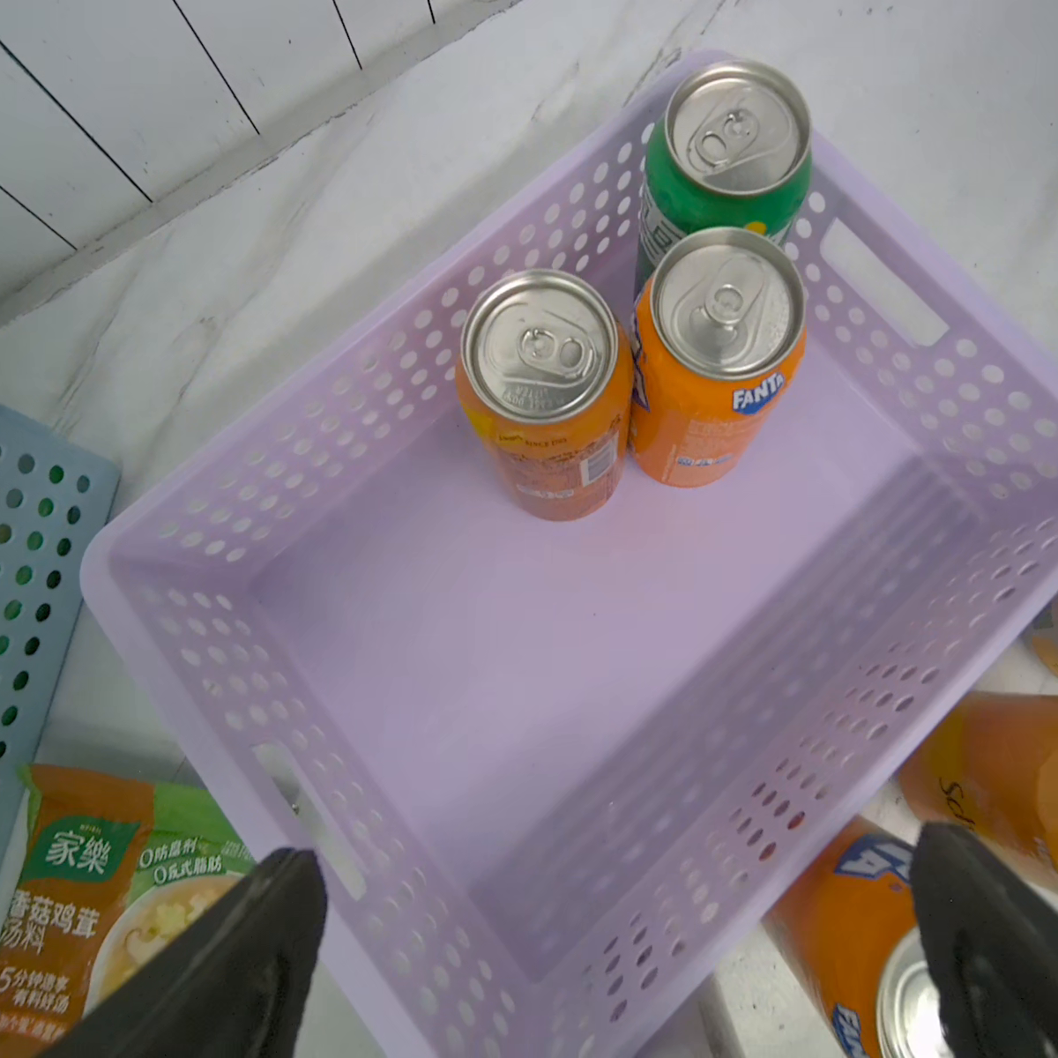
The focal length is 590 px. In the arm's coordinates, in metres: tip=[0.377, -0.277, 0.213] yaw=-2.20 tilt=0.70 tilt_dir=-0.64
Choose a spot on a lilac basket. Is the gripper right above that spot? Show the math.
Lilac basket: at (584, 721)
Spot straight below the gripper: (579, 741)
Offset right in the image ≈ 0.002 m
Offset up in the image ≈ 0.009 m
Image right, in the arm's axes = (cos(yaw), sin(yaw)) = (cos(-2.20), sin(-2.20)) = (-0.589, -0.808)
Image up, in the arm's axes = (-sin(yaw), cos(yaw)) = (0.808, -0.589)
Move = offset right × image right + offset up × image up = 0.002 × (-0.589, -0.808) + 0.009 × (0.808, -0.589) = (0.006, -0.007) m
New position = tip + move = (0.377, -0.277) + (0.006, -0.007) = (0.383, -0.284) m
Distance to move = √(0.006² + (-0.007)²) = 0.009 m
Lined up (within 0.02 m)? 0.009 < 0.02, so yes
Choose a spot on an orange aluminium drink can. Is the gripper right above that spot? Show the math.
Orange aluminium drink can: at (544, 380)
Spot straight below the gripper: (579, 741)
Offset right in the image ≈ -0.011 m
Offset up in the image ≈ 0.119 m
Image right, in the arm's axes = (cos(yaw), sin(yaw)) = (cos(-2.20), sin(-2.20)) = (-0.589, -0.808)
Image up, in the arm's axes = (-sin(yaw), cos(yaw)) = (0.808, -0.589)
Move = offset right × image right + offset up × image up = -0.011 × (-0.589, -0.808) + 0.119 × (0.808, -0.589) = (0.103, -0.061) m
New position = tip + move = (0.377, -0.277) + (0.103, -0.061) = (0.480, -0.338) m
Distance to move = √(0.103² + (-0.061)²) = 0.120 m
Lined up (within 0.02 m)? 0.120 ≥ 0.02, so no
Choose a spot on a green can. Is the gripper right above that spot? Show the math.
Green can: at (732, 134)
Spot straight below the gripper: (579, 741)
Offset right in the image ≈ 0.056 m
Offset up in the image ≈ 0.209 m
Image right, in the arm's axes = (cos(yaw), sin(yaw)) = (cos(-2.20), sin(-2.20)) = (-0.589, -0.808)
Image up, in the arm's axes = (-sin(yaw), cos(yaw)) = (0.808, -0.589)
Move = offset right × image right + offset up × image up = 0.056 × (-0.589, -0.808) + 0.209 × (0.808, -0.589) = (0.136, -0.168) m
New position = tip + move = (0.377, -0.277) + (0.136, -0.168) = (0.513, -0.445) m
Distance to move = √(0.136² + (-0.168)²) = 0.216 m
Lined up (within 0.02 m)? 0.216 ≥ 0.02, so no
